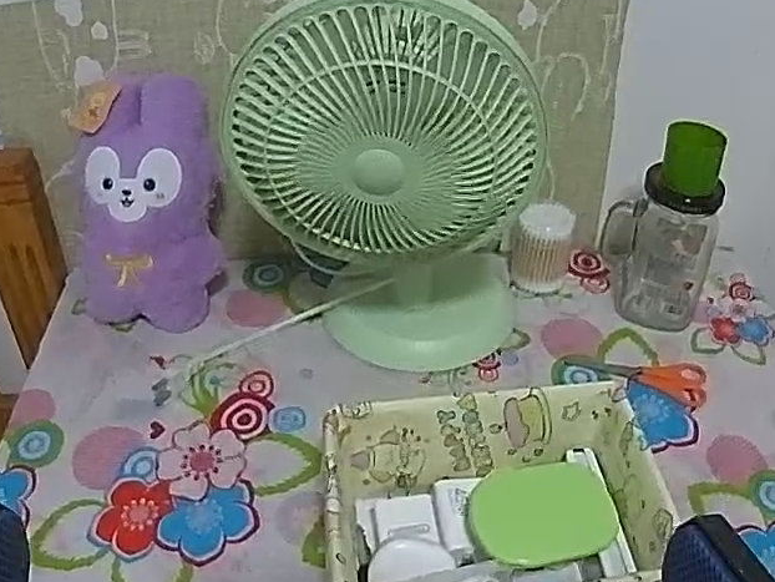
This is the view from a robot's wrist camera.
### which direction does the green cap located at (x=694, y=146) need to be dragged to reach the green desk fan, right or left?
left

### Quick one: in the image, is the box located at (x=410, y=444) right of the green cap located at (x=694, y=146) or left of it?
left

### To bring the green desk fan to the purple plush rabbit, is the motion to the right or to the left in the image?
left

